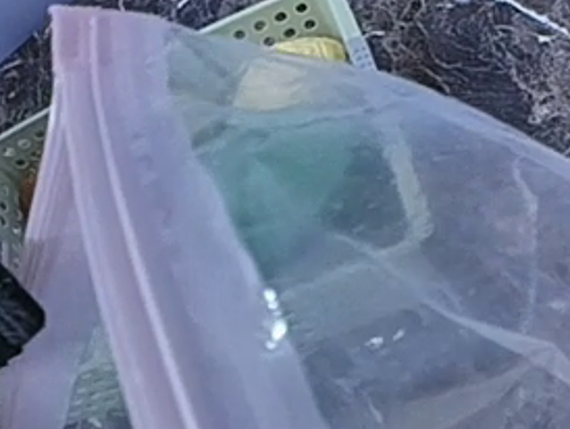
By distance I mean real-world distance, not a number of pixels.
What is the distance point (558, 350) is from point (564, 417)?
3.2cm

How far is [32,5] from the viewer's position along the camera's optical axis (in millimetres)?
713

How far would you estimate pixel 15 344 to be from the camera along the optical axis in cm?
11.5

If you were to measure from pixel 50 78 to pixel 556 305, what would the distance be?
507mm

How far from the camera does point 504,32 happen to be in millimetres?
474

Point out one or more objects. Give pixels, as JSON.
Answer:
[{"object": "zipper", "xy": [196, 413]}]

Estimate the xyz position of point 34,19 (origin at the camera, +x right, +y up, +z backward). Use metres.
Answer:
(-0.270, 0.215, -0.727)

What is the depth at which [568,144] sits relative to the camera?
415mm

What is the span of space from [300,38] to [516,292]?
0.214 metres

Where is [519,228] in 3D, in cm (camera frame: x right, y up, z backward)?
(11.9, -0.6, -35.2)

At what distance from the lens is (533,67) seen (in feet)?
1.480

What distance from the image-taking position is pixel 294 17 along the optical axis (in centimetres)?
46.1

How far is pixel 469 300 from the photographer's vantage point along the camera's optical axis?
339 mm

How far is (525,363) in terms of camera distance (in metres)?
0.322
